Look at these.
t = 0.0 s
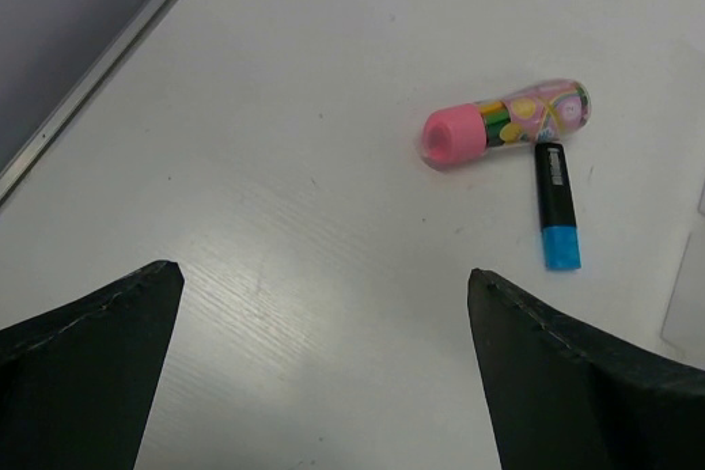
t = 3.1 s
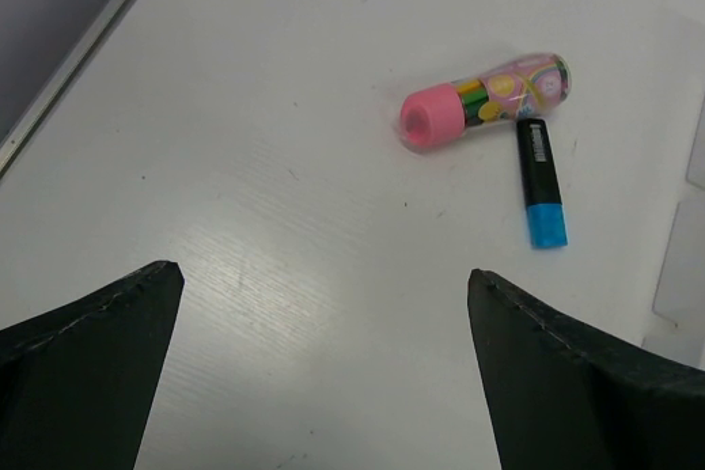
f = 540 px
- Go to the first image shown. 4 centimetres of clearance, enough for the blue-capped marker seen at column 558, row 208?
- Yes
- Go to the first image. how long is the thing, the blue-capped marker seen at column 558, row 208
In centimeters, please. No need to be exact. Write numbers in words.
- Ten centimetres
